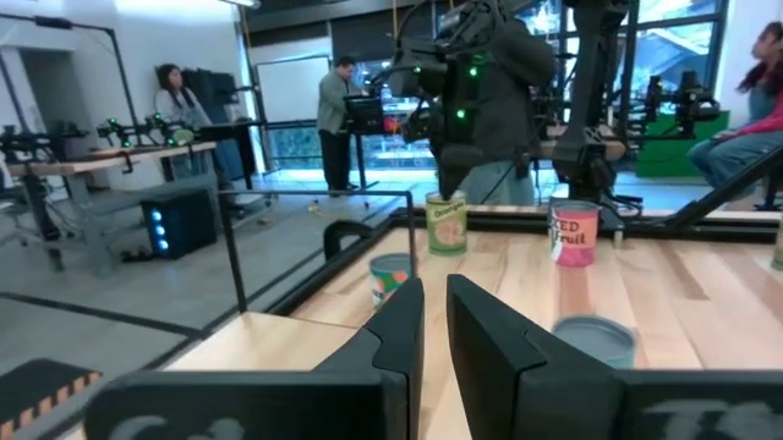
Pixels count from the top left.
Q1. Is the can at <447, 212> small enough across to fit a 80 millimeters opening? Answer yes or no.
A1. yes

